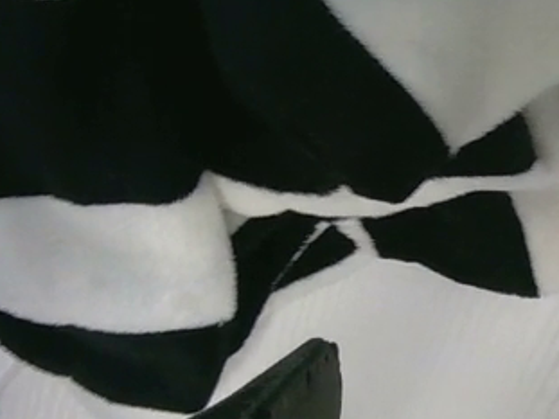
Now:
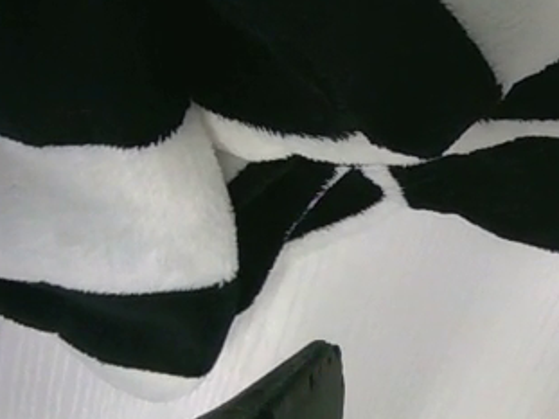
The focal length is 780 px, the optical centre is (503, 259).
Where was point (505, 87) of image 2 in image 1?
[453, 149]
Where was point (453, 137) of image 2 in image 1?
[414, 189]
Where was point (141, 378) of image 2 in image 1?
[142, 418]
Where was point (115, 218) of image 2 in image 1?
[139, 265]
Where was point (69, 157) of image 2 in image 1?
[108, 213]
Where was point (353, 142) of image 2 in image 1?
[336, 196]
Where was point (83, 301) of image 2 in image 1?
[100, 343]
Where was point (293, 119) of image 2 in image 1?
[288, 180]
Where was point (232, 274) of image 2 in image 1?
[231, 314]
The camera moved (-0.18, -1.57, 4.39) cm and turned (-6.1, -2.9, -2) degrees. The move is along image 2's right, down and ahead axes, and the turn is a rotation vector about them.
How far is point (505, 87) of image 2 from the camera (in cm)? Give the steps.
In image 1: (453, 149)
Lens distortion: small
With the camera's turn undone = (453, 149) rotated by (6.1, 2.9, 2) degrees = (497, 62)
Disparity in y = 62 − 87 = -25 px
Pixels from centre = 62 − 259 = -197 px
Depth = (focal length × move down − pixels from centre × move ahead) / disparity = (780 × (-1.57) − (-197) × 4.39) / (-25) = (-1224.6 − (-864.83)) / (-25) = -359.77 / (-25) = 14.4 cm
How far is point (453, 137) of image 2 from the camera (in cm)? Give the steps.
In image 1: (414, 189)
Lens distortion: small
With the camera's turn undone = (414, 189) rotated by (6.1, 2.9, 2) degrees = (457, 102)
Disparity in y = 102 − 137 = -35 px
Pixels from centre = 102 − 259 = -157 px
Depth = (focal length × move down − pixels from centre × move ahead) / disparity = (780 × (-1.57) − (-157) × 4.39) / (-35) = (-1224.6 − (-689.23)) / (-35) = -535.37 / (-35) = 15.3 cm
